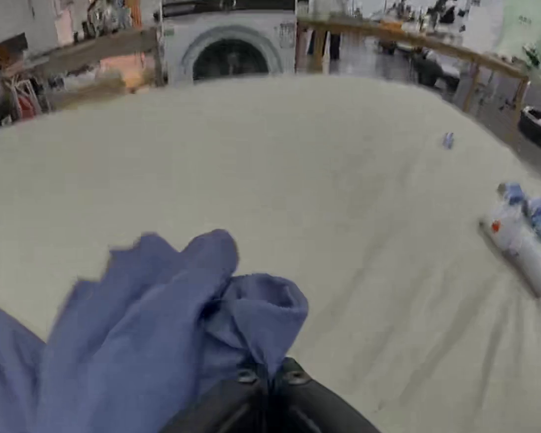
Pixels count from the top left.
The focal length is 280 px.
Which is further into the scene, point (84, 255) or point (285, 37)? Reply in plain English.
Looking at point (84, 255) and point (285, 37), the one further back is point (285, 37).
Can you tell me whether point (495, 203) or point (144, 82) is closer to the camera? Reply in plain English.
In this photo, of point (495, 203) and point (144, 82), the one closer to the camera is point (495, 203).
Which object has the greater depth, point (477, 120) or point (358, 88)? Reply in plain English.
Seen from the camera, of point (477, 120) and point (358, 88) the further one is point (477, 120).
